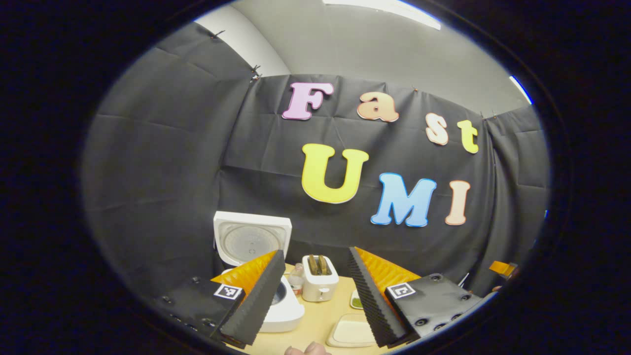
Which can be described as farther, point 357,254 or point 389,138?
point 389,138

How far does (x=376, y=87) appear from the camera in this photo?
2.818 ft

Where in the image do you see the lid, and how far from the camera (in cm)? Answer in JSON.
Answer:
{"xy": [252, 236], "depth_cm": 46.1}

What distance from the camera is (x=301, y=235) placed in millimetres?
860

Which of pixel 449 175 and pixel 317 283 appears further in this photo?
pixel 449 175

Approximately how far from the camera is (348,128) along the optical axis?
0.86m

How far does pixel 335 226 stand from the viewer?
83.2 cm

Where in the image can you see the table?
(320,320)

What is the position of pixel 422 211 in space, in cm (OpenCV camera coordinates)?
(59.6, 20.0, 73.3)

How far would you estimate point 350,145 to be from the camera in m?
0.85

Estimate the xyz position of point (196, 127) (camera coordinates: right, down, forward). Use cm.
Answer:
(-67.6, -33.2, 64.3)

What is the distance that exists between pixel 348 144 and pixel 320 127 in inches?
8.04

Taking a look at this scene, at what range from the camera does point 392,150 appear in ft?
2.63

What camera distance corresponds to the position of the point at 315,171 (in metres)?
0.84

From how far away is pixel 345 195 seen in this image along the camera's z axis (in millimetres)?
816

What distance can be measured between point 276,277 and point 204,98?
1.04 meters

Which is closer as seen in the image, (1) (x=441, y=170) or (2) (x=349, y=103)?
(1) (x=441, y=170)

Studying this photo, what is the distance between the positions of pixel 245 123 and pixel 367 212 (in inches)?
40.09

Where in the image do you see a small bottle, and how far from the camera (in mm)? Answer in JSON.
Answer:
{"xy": [296, 280], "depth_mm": 499}

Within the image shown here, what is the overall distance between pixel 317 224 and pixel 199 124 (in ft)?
3.11
